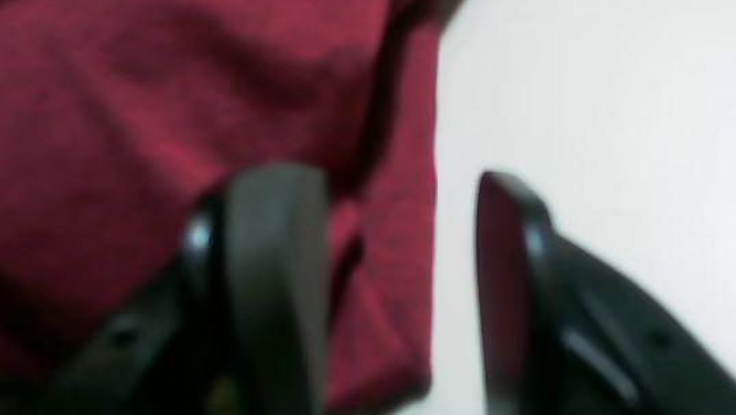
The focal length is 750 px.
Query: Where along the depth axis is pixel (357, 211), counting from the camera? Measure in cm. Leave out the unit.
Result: 17.2
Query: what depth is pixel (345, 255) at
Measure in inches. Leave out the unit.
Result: 6.5
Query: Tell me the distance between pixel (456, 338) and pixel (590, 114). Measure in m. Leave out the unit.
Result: 0.055
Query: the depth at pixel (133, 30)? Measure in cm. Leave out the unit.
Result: 16.9
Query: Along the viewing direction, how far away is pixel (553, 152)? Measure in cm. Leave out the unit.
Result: 15.8
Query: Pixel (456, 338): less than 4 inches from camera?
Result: no
